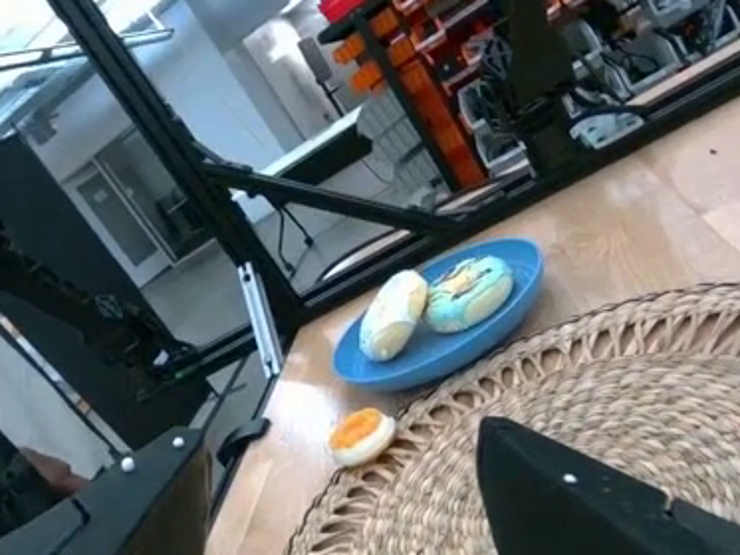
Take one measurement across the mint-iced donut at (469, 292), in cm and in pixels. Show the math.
Real size ≈ 8.0 cm
Edges: (428, 324), (507, 264)
Size in pixels = √((507 - 428)² + (324 - 264)²) = 99 px
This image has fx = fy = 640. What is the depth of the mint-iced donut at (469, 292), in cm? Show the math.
Depth = focal length · real size / size in pixels = 640 · 8.0 / 99 = 51.7 cm
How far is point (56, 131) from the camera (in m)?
4.429
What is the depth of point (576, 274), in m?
0.509
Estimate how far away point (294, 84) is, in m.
4.597
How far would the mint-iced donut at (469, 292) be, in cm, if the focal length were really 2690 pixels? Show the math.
Depth = focal length · real size / size in pixels = 2690 · 8.0 / 99 = 217.4 cm
